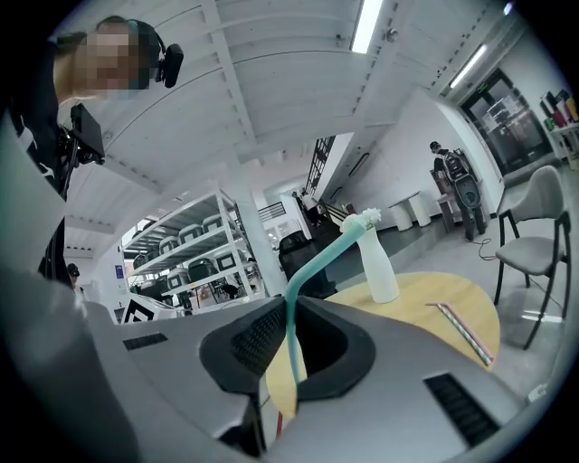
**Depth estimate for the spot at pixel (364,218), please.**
about 0.37 m

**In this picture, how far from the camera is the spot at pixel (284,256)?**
about 1.48 m

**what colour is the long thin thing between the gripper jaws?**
Teal / light blue-green

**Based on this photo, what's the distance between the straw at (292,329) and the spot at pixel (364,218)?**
about 0.36 m

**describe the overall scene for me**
A fisheye view of a bright indoor workspace with a white ceiling and strip lights. The gripper is in the foreground by a round table with a bottle on it, and there's a chair to the right. Shelves of equipment stand at the back left, and people are around the room, one close to the camera at the upper left with their face pixelated.

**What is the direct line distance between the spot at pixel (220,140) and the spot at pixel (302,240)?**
about 2.00 m

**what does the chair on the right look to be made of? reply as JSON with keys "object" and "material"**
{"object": "chair", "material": "grey upholstered or plastic seat and back with dark, metal-looking legs"}

